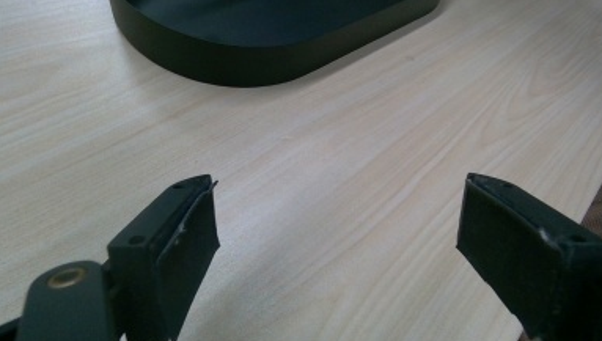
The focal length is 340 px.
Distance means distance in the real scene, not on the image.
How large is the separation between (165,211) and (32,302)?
27mm

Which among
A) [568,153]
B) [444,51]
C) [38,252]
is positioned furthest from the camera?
[444,51]

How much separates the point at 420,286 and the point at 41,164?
0.180 metres

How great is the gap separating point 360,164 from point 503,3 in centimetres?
26.8

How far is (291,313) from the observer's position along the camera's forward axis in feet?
0.462

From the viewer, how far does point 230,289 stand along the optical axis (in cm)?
14.1

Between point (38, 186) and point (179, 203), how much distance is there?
4.31 inches

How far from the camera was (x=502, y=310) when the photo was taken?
0.159 meters

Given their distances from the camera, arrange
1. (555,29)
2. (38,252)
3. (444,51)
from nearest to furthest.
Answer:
(38,252) < (444,51) < (555,29)

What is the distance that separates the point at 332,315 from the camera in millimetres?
144

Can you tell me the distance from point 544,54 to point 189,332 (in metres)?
0.347

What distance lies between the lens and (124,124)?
0.560 feet

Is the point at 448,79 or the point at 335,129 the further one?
the point at 448,79

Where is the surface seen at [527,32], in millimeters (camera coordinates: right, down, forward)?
(208, -127, 310)

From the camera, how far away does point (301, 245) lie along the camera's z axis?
0.157m

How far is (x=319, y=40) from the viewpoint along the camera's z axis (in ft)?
0.647

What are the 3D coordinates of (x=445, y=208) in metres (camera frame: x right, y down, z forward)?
(0.079, 0.021, 0.185)

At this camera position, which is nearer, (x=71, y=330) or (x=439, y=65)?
(x=71, y=330)

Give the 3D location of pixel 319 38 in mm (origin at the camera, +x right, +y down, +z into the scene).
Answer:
(11, -76, 196)

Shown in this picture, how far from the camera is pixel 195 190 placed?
8.5 cm

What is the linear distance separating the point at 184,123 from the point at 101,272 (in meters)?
0.126

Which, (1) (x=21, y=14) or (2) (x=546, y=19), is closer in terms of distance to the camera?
(1) (x=21, y=14)

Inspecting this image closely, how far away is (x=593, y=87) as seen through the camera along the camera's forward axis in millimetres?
283
